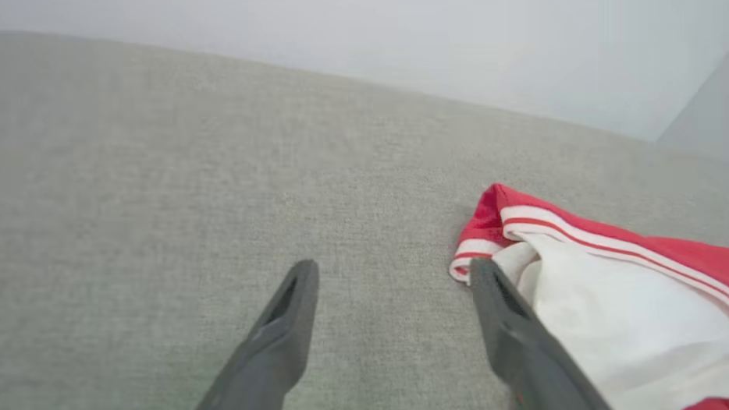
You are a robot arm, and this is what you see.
Q1. I need to know if the point at x=292, y=203 is closer than 0.1 m to the camera. Write 1 for yes and 0 for no.
A1. 0

Q2. Using depth, how far is the point at x=272, y=365 from the point at x=321, y=148?
A2. That's roughly 0.204 m.

Q3. What is the depth value of the point at x=450, y=323?
A3. The point at x=450, y=323 sits about 0.180 m away.

Q4. What depth would a depth sensor at the camera report for the point at x=499, y=341?
A4. I'd estimate 0.078 m.

Q5. i need the depth for the point at x=168, y=12
A5. The camera is 0.477 m from the point at x=168, y=12.

Q6. Which lies at a shorter distance from the camera: the point at x=417, y=206 or the point at x=272, y=365?
A6. It's the point at x=272, y=365.

Q7. Please estimate how far the point at x=417, y=206 lies from the point at x=292, y=203.
A7. It comes to 0.075 m.

